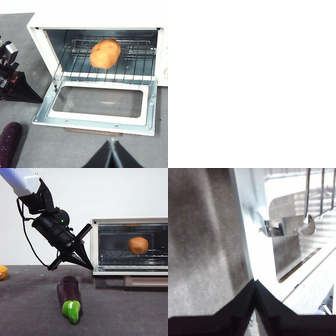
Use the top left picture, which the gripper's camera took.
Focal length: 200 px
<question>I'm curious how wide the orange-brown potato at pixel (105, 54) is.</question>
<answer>69 millimetres</answer>
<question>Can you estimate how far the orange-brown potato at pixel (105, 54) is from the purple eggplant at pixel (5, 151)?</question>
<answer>317 millimetres</answer>
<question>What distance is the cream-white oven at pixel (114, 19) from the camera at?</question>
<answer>420 millimetres</answer>
